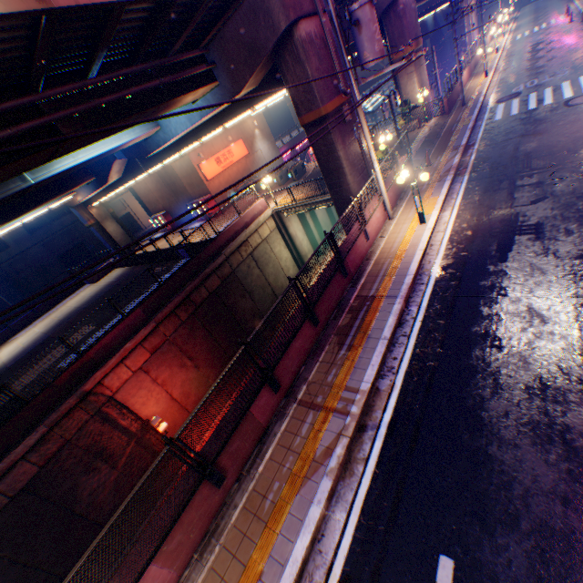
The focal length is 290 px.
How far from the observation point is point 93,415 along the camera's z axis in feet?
44.4

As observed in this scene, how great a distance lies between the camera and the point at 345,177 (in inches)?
538

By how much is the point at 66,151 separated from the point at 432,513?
13990 millimetres

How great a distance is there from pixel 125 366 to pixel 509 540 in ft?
50.5

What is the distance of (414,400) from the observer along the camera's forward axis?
252 inches

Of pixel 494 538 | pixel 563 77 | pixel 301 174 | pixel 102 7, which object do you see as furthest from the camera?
pixel 301 174

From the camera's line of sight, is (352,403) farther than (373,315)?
No

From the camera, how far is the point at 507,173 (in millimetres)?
11984

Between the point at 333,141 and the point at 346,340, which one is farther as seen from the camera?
the point at 333,141

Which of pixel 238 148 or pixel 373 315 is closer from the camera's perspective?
pixel 373 315

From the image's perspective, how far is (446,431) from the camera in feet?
18.6

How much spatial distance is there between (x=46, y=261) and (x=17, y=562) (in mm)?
36459

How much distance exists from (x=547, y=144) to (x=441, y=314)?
10669 millimetres

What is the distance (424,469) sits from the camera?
17.5 feet

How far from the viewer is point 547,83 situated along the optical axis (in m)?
18.1

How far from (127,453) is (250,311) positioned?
10574mm

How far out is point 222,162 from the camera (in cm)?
2870

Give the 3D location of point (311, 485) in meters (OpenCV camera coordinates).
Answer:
(0.41, 3.85, 5.77)

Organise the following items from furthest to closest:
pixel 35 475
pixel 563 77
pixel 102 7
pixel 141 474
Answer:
pixel 563 77 > pixel 141 474 > pixel 35 475 > pixel 102 7

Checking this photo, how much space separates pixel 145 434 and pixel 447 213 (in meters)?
17.9

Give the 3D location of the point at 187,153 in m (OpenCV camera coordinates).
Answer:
(-9.31, -12.32, 26.02)

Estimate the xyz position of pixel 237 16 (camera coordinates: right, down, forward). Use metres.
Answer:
(-2.01, -10.19, 10.82)

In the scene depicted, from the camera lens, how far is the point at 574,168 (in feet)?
33.7
